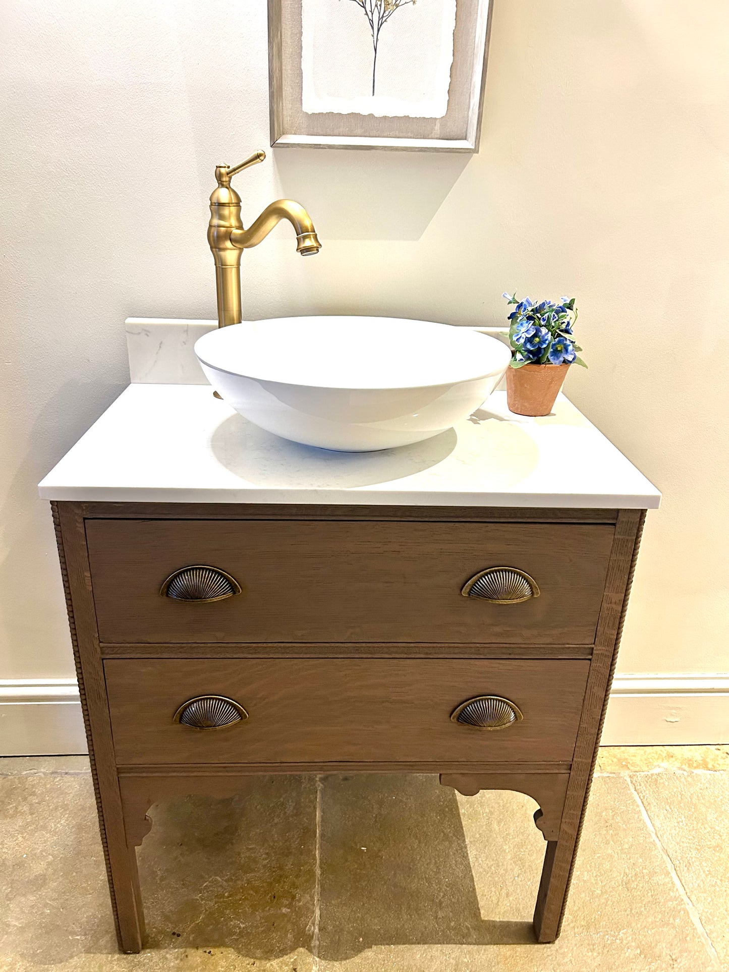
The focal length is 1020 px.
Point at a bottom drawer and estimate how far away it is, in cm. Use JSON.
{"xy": [345, 708], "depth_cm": 134.0}
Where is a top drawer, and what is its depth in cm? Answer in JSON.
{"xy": [346, 581], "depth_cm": 126.3}
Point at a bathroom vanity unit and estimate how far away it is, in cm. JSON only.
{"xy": [342, 612], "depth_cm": 127.9}
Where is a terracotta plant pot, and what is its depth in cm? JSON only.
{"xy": [534, 388], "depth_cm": 144.6}
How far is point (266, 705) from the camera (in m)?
1.334
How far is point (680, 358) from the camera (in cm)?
164.1
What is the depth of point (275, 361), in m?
1.436
